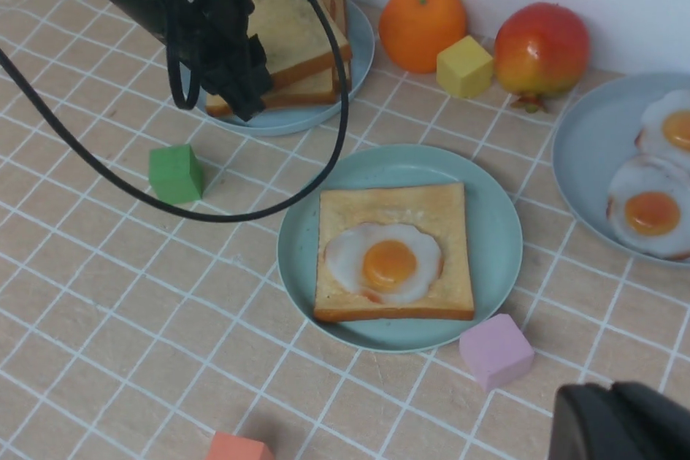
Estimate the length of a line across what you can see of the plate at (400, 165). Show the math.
Actual size ≈ 18.3 cm
Edges: (320, 328), (486, 172)
Apparent size = √((486 - 320)² + (328 - 172)²) = 228 px
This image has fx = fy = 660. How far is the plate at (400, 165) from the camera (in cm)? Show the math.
Depth = focal length × actual size / apparent size = 660 × 18.3 / 228 = 53.0 cm
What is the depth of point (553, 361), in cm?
46.5
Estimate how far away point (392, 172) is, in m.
0.559
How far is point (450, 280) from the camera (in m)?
0.483
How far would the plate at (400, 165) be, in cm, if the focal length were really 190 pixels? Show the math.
Depth = focal length × actual size / apparent size = 190 × 18.3 / 228 = 15.2 cm
